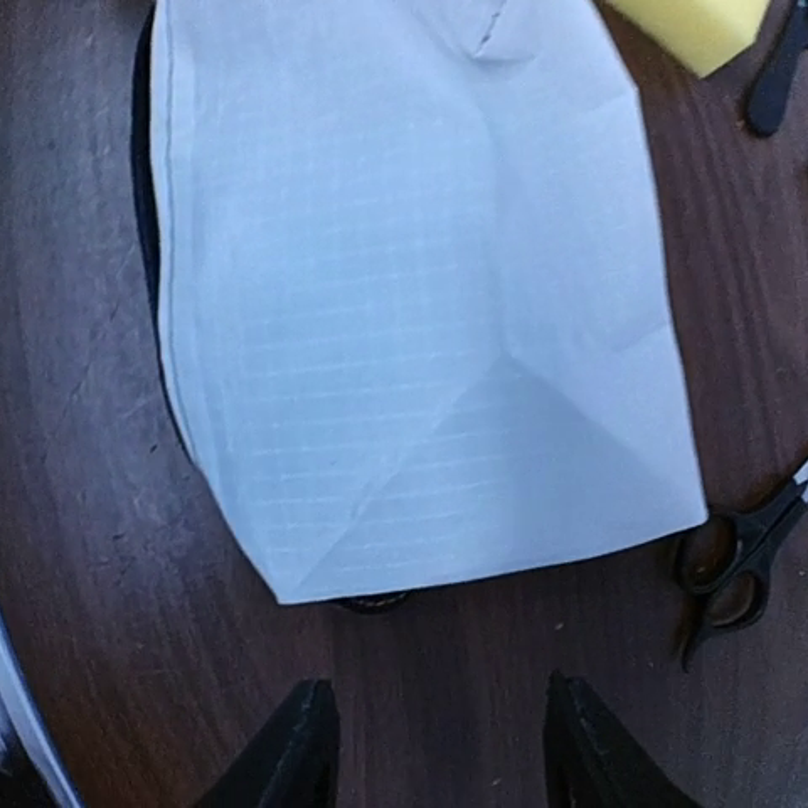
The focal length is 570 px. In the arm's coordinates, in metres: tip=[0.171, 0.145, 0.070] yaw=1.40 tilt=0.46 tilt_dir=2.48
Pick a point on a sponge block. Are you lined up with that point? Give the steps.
Sponge block: pixel (702, 32)
Where the gripper would land: (391, 598)
Error right in the image ≈ 0.100 m
Error up in the image ≈ 0.173 m
Image right, in the arm's axes = (cos(yaw), sin(yaw)) = (cos(1.40), sin(1.40)) = (0.170, 0.985)
Image up, in the arm's axes = (-sin(yaw), cos(yaw)) = (-0.985, 0.170)
Move = error right · image right + error up · image up = 0.100 · (0.170, 0.985) + 0.173 · (-0.985, 0.170) = (-0.153, 0.128) m
Target = tip + move = (0.171, 0.145) + (-0.153, 0.128) = (0.018, 0.273) m
Length of the move = √((-0.153)² + 0.128²) = 0.199 m
Lined up (within 0.02 m)? 0.199 ≥ 0.02, so no
